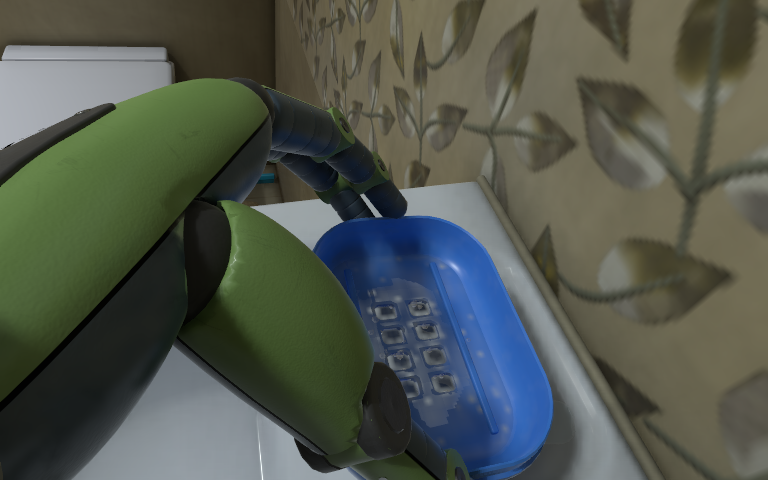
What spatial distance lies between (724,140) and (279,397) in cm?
17.1

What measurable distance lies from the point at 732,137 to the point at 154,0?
1.279 metres

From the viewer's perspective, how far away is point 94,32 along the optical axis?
1.140 metres

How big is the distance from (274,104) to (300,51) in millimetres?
882

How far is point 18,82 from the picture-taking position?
3.329 feet

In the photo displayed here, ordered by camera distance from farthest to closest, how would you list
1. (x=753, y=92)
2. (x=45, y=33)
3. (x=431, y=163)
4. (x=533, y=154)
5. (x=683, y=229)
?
(x=45, y=33), (x=431, y=163), (x=533, y=154), (x=683, y=229), (x=753, y=92)

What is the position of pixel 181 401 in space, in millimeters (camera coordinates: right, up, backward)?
(-119, -95, -281)

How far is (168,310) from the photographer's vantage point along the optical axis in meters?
0.068

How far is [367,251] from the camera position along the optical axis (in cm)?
22.8

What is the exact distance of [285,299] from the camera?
8.3 cm

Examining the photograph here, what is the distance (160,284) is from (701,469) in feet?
0.711

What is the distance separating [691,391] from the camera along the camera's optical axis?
190 mm

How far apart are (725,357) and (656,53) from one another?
0.390 feet

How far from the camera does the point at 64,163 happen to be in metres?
0.067

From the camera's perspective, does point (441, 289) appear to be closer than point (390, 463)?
No

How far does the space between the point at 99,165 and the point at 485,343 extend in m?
0.172

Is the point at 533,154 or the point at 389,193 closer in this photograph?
the point at 389,193

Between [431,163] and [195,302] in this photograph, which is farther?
[431,163]

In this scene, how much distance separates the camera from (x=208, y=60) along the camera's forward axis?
1.268m

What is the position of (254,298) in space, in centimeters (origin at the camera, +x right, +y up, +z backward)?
(-2.2, -1.0, -8.0)

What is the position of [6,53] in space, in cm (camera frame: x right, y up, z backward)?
(-85.4, 42.2, -108.1)

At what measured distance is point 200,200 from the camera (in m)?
0.088

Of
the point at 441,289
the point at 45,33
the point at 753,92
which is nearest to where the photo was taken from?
the point at 753,92
